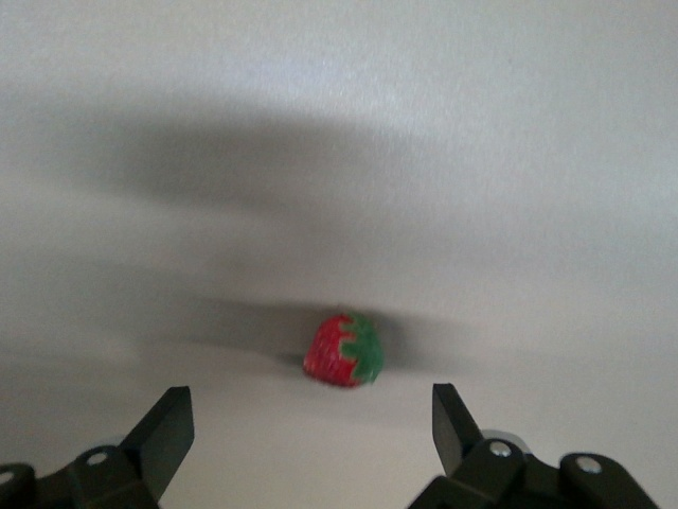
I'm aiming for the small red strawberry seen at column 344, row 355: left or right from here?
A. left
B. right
B
